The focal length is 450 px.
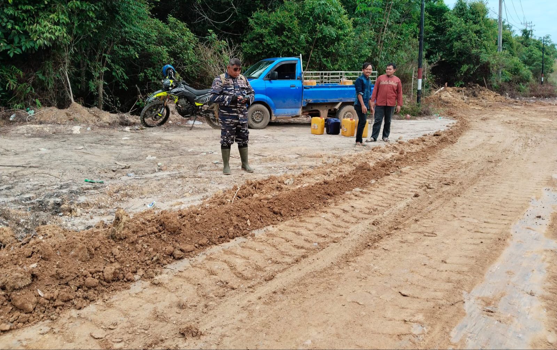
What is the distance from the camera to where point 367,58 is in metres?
19.3

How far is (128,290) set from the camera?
3.61m

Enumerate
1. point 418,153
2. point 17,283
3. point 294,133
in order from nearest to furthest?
point 17,283
point 418,153
point 294,133

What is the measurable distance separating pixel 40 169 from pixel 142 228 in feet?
11.3

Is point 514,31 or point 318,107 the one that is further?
point 514,31

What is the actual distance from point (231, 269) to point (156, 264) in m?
0.69

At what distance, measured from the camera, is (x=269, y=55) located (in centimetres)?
1669

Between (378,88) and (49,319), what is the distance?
819 centimetres

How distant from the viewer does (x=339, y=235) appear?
185 inches

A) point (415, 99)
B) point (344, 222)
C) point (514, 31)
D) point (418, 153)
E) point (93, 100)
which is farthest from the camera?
point (514, 31)

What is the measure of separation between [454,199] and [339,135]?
18.5ft

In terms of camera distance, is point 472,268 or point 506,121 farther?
point 506,121

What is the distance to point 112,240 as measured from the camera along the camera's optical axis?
13.9ft

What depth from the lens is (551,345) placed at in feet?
9.25

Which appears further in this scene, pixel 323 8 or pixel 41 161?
pixel 323 8

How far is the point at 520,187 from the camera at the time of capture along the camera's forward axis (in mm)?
6531

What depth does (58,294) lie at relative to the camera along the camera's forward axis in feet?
11.3

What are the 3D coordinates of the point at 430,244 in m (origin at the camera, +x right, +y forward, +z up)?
(1.51, 4.43, -0.69)

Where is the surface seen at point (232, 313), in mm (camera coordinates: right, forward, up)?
(-335, 3264, -1014)

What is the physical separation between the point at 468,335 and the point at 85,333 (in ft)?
8.45

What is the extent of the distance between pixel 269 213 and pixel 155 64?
435 inches

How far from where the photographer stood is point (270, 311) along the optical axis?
3.28 metres

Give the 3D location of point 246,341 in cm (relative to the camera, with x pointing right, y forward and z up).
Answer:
(-21, 292, -109)
